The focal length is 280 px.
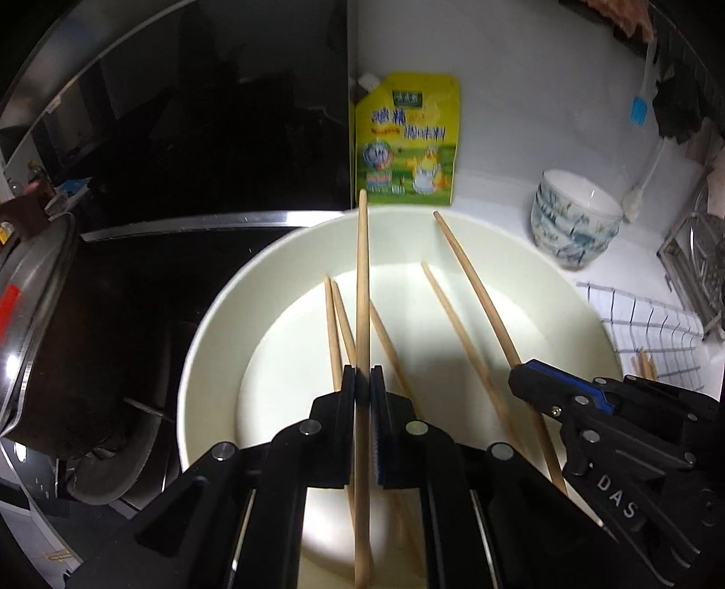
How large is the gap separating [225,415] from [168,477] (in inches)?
3.82

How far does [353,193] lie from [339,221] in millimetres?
124

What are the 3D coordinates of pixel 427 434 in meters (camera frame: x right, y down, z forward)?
(0.020, 0.039, 0.075)

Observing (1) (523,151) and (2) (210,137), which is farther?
(1) (523,151)

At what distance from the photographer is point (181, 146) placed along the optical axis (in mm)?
239

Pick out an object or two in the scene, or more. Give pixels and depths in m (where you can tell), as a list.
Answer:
- yellow seasoning pouch (408, 140): 0.287 m
- dark pot (54, 340)
- large white bowl (213, 317): 0.155 m

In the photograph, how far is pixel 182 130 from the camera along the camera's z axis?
22.1cm

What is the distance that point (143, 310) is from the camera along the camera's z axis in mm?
195

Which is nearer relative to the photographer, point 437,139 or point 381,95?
point 381,95

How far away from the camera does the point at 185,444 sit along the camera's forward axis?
11.0 centimetres

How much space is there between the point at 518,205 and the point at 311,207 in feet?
0.980

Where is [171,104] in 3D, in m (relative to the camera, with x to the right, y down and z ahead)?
(-0.211, -0.221, 0.191)

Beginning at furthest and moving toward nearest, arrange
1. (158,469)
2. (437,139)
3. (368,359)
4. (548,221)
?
(437,139), (548,221), (158,469), (368,359)

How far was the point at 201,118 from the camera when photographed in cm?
21.3

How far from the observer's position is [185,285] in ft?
0.898

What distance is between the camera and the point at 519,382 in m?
0.127

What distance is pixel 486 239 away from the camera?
0.699 ft

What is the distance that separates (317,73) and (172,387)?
0.947 ft
